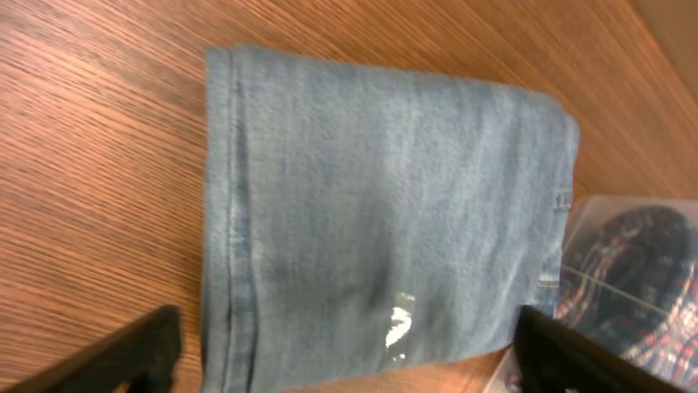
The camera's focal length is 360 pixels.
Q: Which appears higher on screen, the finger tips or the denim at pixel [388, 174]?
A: the denim at pixel [388, 174]
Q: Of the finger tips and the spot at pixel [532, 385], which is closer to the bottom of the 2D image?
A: the spot at pixel [532, 385]
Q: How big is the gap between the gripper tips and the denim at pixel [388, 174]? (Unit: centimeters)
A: roughly 9.4 cm
